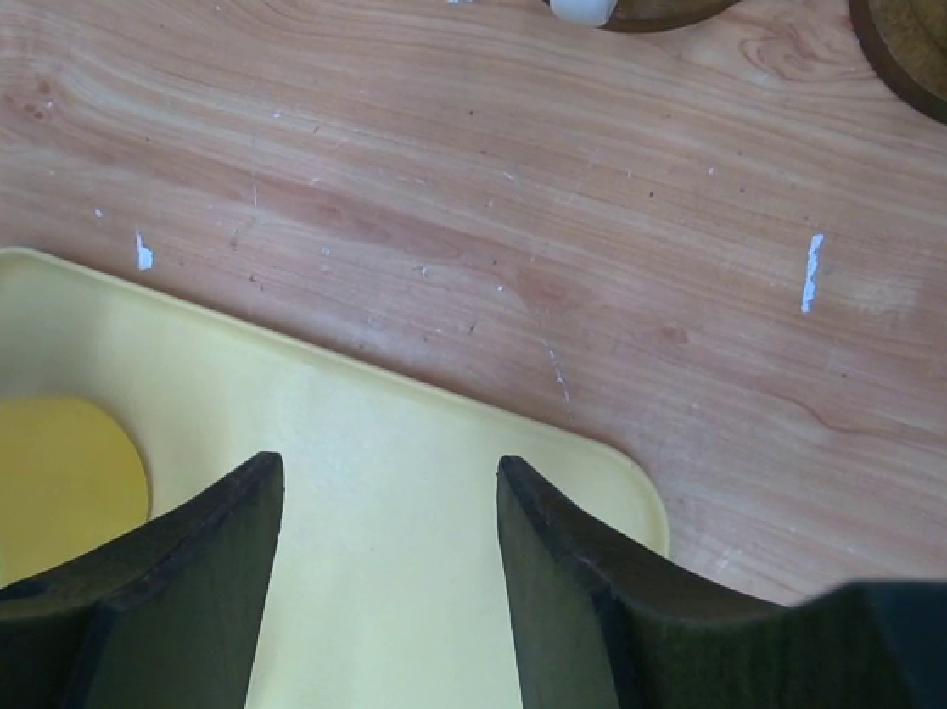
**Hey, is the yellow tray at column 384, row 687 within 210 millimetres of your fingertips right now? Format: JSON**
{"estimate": true}

